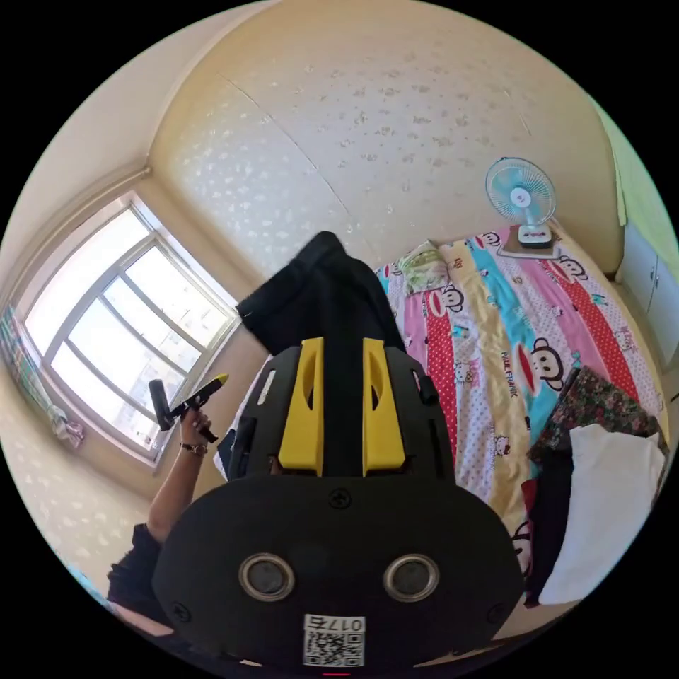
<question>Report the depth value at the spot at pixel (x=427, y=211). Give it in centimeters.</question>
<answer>Its depth is about 105.0 cm.</answer>
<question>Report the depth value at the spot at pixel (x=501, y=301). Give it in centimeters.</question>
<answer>Its depth is about 68.7 cm.</answer>
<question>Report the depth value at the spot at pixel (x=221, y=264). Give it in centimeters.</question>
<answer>Its depth is about 191.3 cm.</answer>
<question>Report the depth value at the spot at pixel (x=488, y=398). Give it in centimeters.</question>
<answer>Its depth is about 53.4 cm.</answer>
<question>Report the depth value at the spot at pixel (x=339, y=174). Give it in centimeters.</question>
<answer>Its depth is about 103.1 cm.</answer>
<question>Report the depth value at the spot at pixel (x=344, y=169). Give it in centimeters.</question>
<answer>Its depth is about 99.6 cm.</answer>
